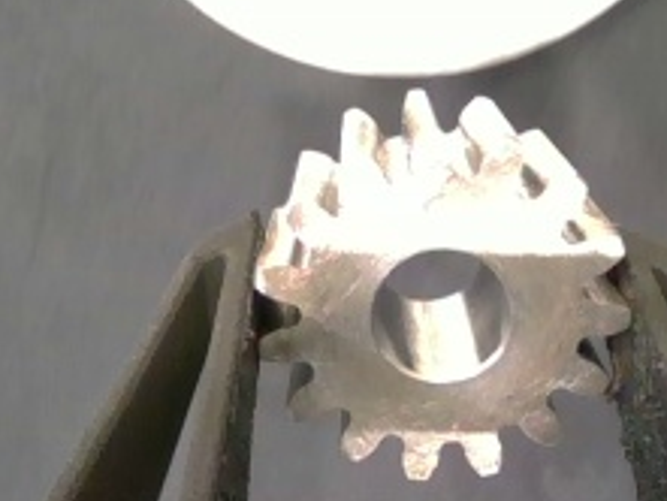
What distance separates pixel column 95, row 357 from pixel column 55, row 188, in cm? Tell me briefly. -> Straight-line distance, pixel column 95, row 357 to pixel column 55, row 188: 3.8 cm.
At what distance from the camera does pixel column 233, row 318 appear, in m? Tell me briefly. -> Along the camera's viewing axis, pixel column 233, row 318 is 0.099 m out.
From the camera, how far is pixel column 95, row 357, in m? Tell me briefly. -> From where the picture was taken, pixel column 95, row 357 is about 0.220 m away.
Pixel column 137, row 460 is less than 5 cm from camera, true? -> no
